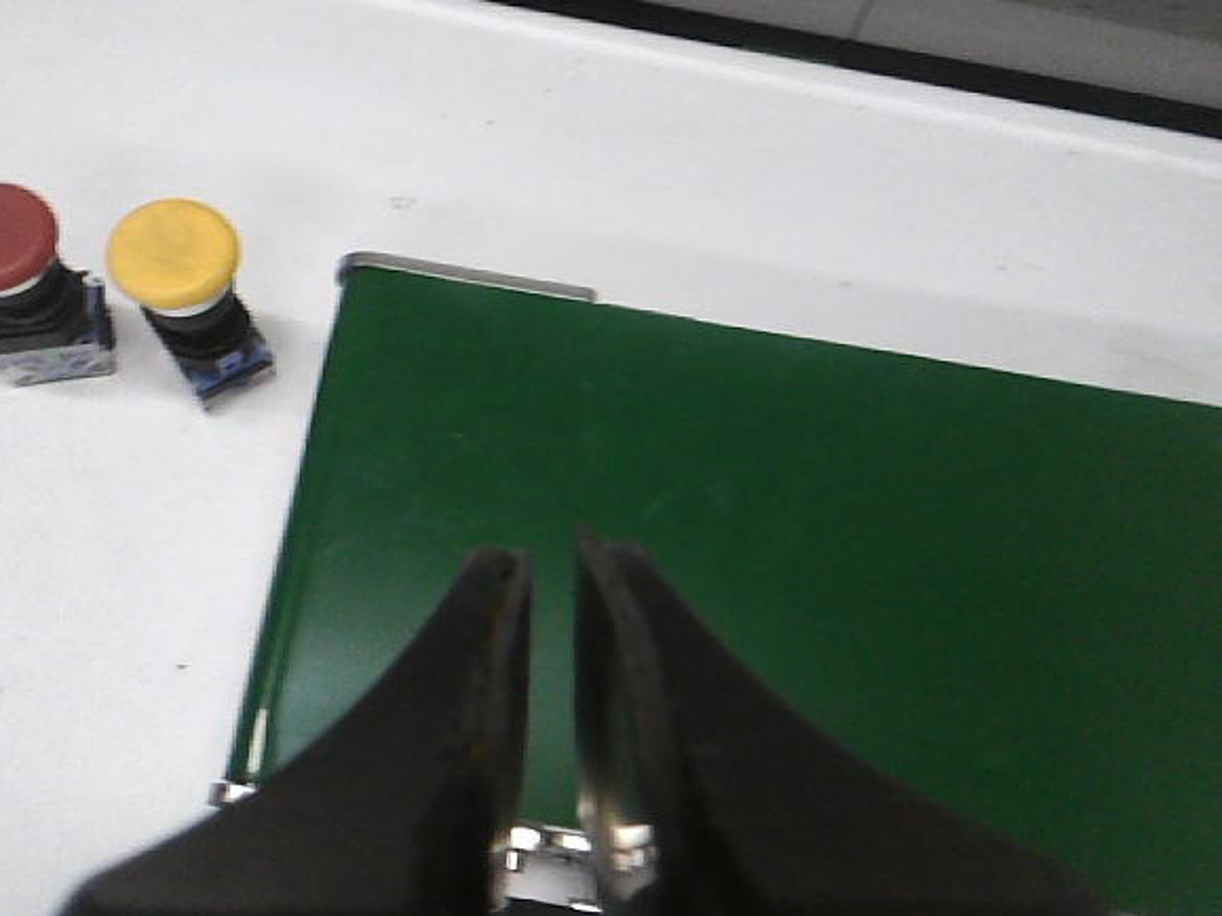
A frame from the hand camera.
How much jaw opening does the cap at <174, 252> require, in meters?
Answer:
0.037
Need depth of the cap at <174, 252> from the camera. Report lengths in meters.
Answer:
0.311
